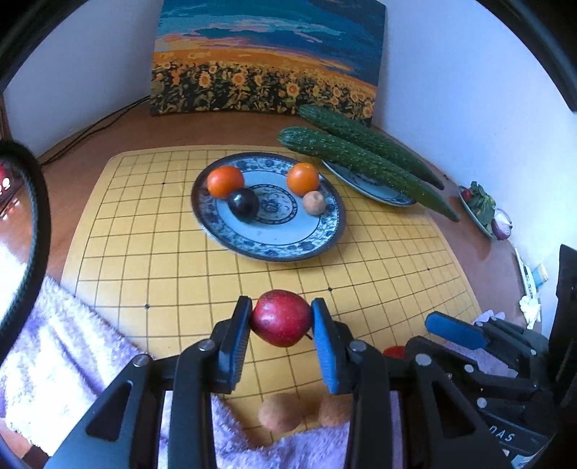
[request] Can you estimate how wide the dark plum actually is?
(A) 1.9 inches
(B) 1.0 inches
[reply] B
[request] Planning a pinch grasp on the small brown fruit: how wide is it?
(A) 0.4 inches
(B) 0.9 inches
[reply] B
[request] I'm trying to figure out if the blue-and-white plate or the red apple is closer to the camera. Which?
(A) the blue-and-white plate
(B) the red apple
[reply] B
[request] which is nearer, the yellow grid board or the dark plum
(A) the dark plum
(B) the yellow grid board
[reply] A
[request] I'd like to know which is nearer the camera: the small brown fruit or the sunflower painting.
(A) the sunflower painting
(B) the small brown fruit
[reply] B
